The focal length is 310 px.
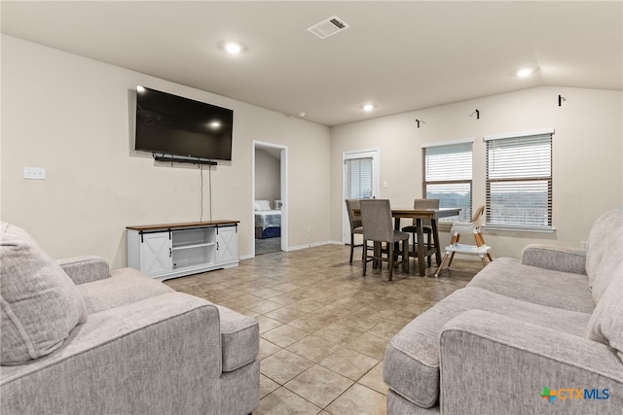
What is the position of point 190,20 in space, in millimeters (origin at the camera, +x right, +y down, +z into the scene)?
(-1059, -1633, 2738)

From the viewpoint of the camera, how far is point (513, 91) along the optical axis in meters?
4.64

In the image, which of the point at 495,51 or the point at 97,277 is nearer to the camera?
the point at 97,277

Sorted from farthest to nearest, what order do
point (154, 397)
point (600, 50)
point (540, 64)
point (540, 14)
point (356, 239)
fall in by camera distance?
point (356, 239) → point (540, 64) → point (600, 50) → point (540, 14) → point (154, 397)

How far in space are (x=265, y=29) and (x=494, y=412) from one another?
314cm

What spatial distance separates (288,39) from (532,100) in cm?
367

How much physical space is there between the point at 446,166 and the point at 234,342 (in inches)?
197

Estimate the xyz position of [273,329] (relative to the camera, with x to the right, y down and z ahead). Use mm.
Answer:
(-291, 929, 2373)

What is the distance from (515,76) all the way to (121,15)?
4.44 metres

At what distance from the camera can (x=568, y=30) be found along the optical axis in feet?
8.93

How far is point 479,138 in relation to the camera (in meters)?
4.95

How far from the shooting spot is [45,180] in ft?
10.7

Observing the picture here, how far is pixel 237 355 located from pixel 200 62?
342 centimetres

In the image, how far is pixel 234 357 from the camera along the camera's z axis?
123 cm

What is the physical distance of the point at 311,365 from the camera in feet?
6.11

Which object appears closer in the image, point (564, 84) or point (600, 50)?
point (600, 50)

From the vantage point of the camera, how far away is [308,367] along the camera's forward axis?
1841 mm

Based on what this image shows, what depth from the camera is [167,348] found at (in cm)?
104

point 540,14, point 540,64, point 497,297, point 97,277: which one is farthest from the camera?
point 540,64

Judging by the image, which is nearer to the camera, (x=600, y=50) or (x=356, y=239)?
(x=600, y=50)

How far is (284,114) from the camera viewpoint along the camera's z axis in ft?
19.2

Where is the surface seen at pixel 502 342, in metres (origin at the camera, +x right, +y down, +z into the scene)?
(0.54, 0.38, 0.88)

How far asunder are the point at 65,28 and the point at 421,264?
14.6 ft
